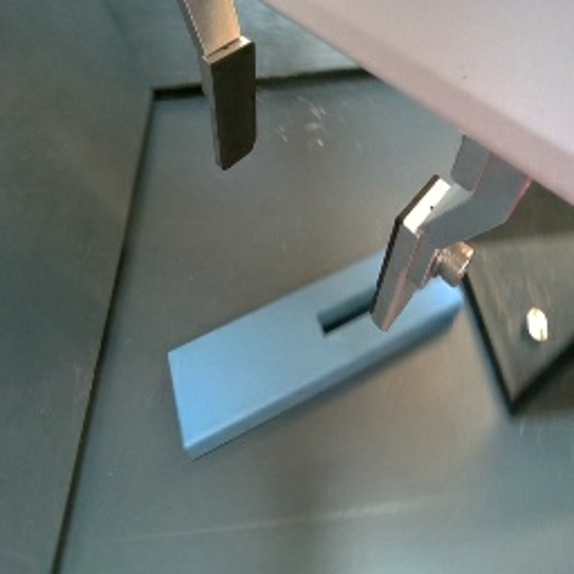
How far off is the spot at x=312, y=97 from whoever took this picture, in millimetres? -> 291 mm.
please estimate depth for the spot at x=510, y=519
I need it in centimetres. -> 15.1 cm.
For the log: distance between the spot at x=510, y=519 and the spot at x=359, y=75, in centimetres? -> 26.1 cm.
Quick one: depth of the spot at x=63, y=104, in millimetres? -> 217 mm.
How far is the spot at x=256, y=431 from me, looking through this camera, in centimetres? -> 17.2 cm.
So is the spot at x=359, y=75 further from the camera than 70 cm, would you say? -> No.
